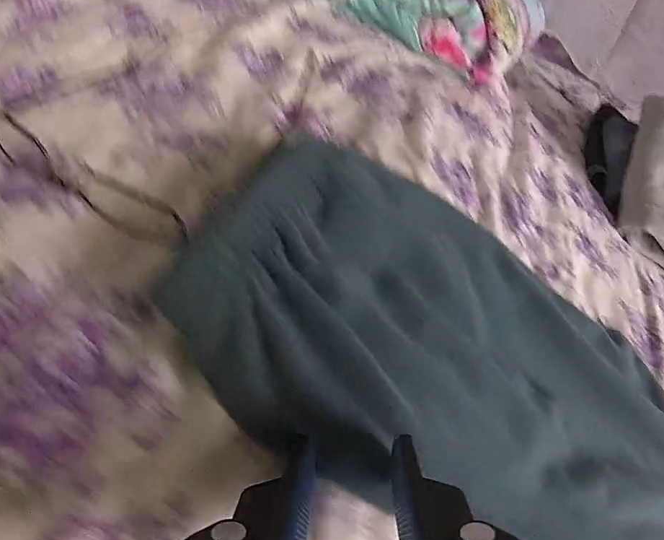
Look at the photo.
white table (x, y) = Not in frame.
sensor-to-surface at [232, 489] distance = 10.5 centimetres.
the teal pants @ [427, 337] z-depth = 16.6 centimetres.
